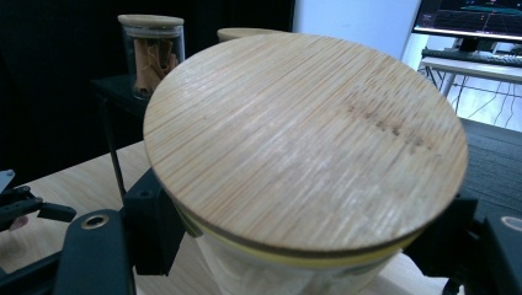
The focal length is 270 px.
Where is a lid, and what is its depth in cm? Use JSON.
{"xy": [307, 146], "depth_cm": 4.5}
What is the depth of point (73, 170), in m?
0.54
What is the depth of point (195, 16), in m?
1.43
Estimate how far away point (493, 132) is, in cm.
149.9
